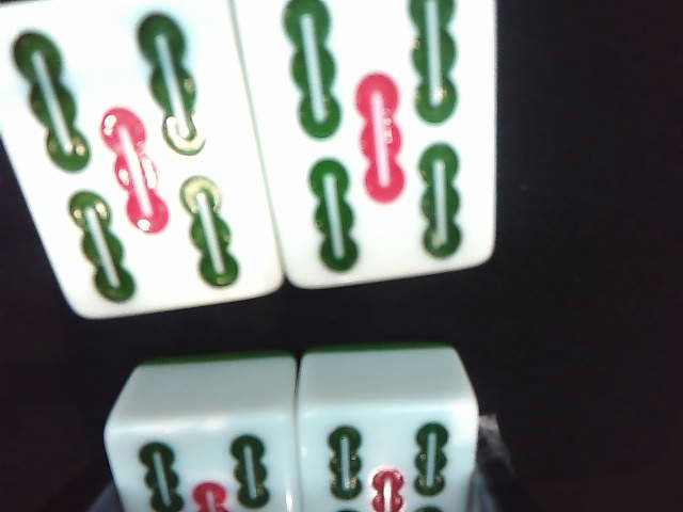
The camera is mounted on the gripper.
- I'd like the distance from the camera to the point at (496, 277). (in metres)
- about 0.099 metres
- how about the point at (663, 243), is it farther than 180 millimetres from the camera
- no
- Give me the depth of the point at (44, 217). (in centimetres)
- about 6.8 centimetres
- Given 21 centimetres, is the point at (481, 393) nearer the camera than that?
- yes
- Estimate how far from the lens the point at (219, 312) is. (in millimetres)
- about 98 millimetres
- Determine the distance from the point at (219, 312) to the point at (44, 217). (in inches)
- about 1.5 inches
